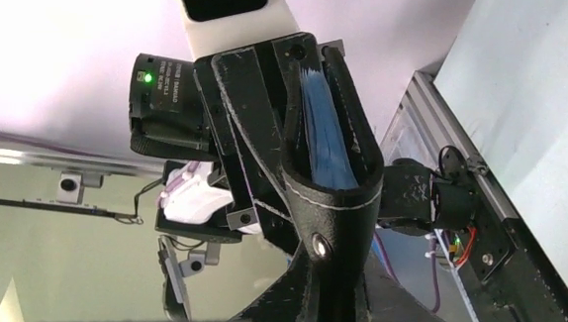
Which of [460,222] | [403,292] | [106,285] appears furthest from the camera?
[106,285]

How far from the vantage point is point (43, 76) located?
0.741 metres

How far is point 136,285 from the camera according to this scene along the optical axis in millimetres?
1517

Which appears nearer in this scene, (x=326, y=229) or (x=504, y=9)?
(x=326, y=229)

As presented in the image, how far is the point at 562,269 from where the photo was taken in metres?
0.398

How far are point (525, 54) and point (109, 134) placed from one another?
2.284ft

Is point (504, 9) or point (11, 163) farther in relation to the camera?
point (11, 163)

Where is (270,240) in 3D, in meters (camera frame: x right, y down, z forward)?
(-0.007, 0.043, 0.230)

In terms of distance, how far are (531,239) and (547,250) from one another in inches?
1.22

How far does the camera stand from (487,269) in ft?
1.638

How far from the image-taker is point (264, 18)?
23.1cm

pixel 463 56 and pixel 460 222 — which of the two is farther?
pixel 463 56

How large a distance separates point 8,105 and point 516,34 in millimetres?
793

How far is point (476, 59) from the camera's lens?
602mm

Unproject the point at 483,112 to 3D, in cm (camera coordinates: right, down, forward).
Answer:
(27.7, -6.8, 56.6)

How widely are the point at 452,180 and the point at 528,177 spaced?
0.118 m

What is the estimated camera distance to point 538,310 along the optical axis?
41.5cm

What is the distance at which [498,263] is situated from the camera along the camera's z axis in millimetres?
482

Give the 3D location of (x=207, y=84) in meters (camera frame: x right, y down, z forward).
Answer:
(-0.037, -0.038, 0.223)

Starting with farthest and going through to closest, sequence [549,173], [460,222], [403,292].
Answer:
[460,222] > [549,173] > [403,292]

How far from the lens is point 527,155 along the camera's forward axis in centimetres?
47.2

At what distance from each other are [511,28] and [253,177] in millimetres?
480

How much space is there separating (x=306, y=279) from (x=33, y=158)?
2.783ft
